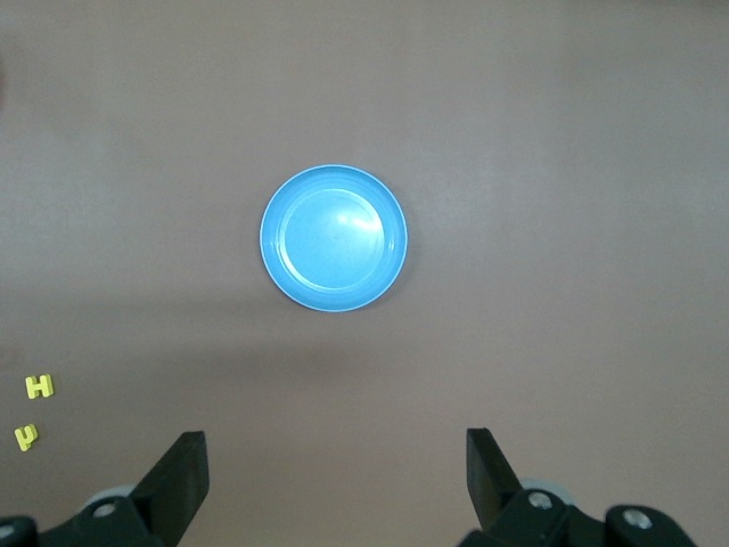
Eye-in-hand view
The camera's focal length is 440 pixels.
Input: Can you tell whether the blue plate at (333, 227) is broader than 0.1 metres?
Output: Yep
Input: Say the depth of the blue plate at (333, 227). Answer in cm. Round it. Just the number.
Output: 61
